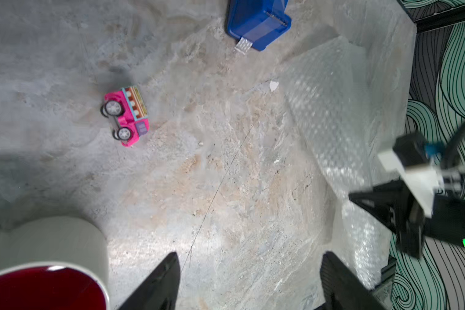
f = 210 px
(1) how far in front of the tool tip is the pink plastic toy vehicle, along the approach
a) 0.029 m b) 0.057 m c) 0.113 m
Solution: c)
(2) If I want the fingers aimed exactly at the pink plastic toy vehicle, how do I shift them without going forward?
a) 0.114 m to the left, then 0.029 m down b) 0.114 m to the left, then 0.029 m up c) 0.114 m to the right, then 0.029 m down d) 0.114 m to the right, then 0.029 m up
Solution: b)
